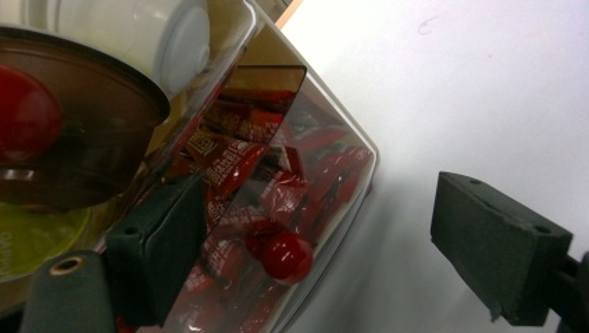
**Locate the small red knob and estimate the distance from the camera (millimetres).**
(288, 255), 101 mm

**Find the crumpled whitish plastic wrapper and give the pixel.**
not found

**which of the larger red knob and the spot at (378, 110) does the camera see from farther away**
the spot at (378, 110)

